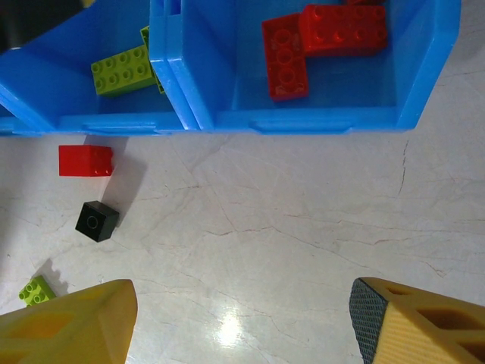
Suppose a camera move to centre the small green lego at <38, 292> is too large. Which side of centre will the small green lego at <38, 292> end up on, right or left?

Right

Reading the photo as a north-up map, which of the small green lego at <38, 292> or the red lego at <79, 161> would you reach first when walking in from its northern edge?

The red lego

